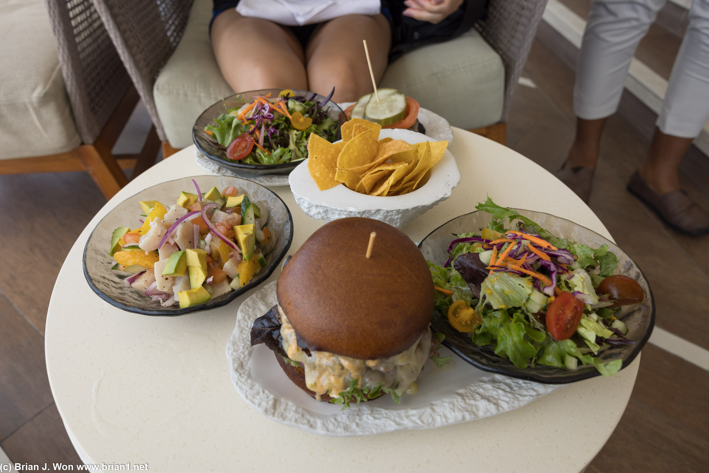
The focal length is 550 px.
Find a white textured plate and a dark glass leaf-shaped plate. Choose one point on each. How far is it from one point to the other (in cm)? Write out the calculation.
White textured plate: at (376, 415), depth ~ 41.7 cm
Dark glass leaf-shaped plate: at (541, 373), depth ~ 40.4 cm
Gap in the image plane ~ 12.6 cm
Depth gap = 41.7 - 40.4 = 1.3 cm
Straight-line distance = sqrt(gap in the image plane**2 + depth gap**2) = sqrt(12.6**2 + 1.3**2) = 12.7 cm
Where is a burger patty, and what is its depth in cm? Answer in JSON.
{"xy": [357, 368], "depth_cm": 38.1}
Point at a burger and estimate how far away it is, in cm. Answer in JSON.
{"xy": [351, 313], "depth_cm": 37.0}
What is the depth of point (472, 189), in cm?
64.3
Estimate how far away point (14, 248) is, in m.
1.019
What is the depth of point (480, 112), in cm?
97.4
